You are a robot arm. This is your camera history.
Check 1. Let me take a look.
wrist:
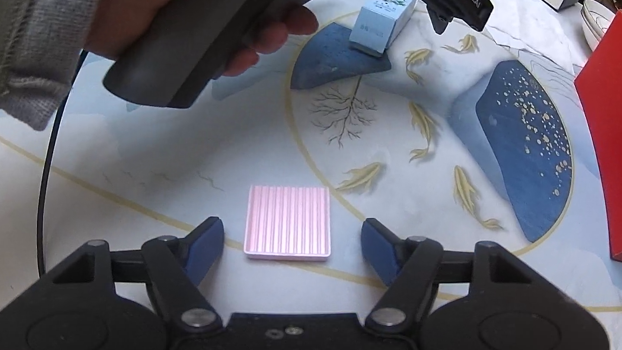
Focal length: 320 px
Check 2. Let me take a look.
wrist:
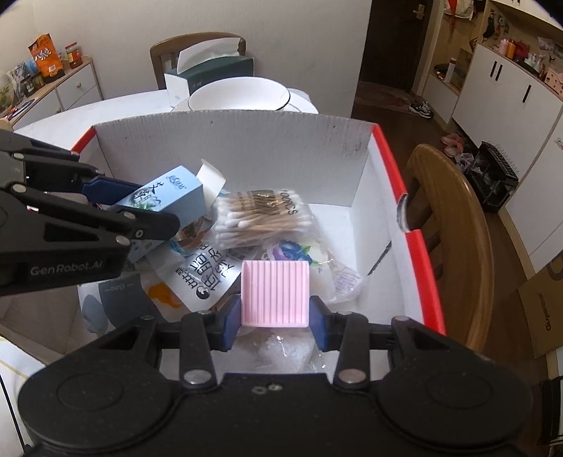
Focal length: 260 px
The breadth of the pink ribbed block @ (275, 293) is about 0.040 meters.
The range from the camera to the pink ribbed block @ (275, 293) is 0.151 meters.
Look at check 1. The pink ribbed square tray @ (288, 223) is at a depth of 0.160 meters.
